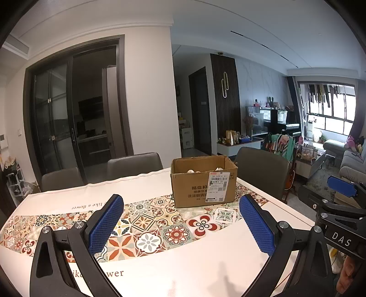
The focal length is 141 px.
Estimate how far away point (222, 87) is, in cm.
255.8
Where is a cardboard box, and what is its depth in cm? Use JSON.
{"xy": [203, 182], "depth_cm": 46.6}
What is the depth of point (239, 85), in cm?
269.6
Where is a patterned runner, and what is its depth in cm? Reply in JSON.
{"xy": [146, 231], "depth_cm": 39.9}
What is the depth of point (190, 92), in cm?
354.6
